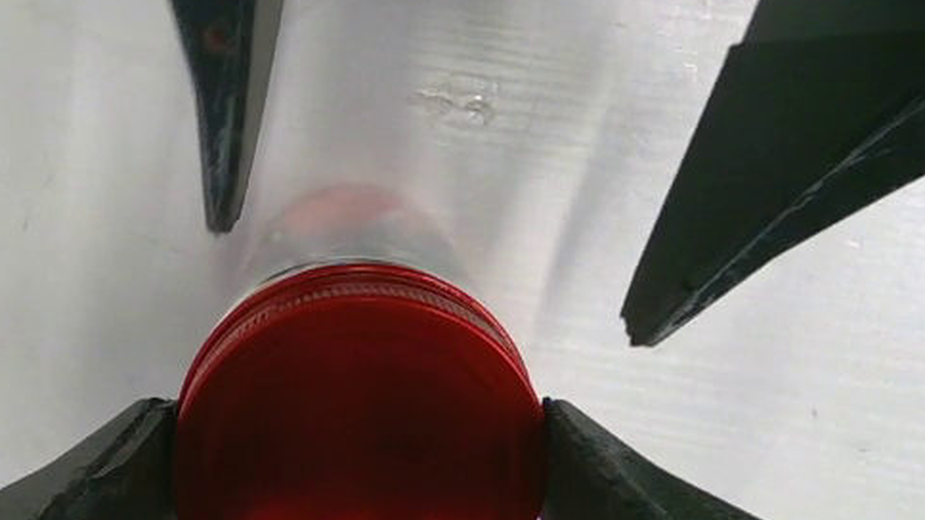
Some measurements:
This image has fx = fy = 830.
How far do the arm's fingertips sit from the red lid, in centimetres? No need to be exact.
2
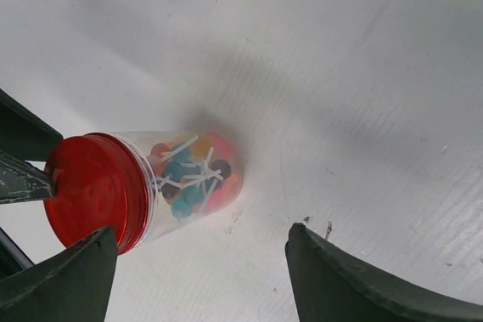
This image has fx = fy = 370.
How far do the arm's fingertips sit from the red lid, in centimetres? No need to be exact.
6
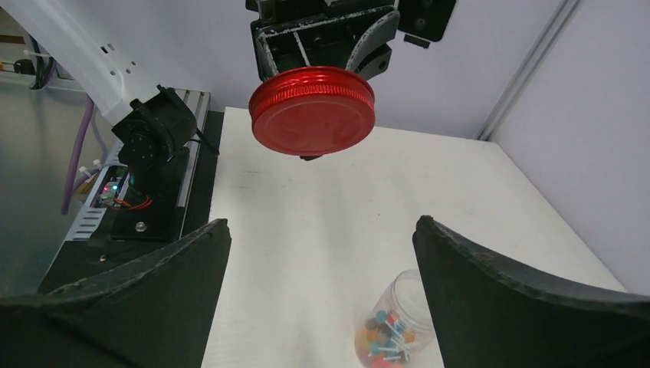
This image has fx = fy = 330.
How far do the arm's fingertips sit from the red lid, in centimetres? No need to be exact.
5
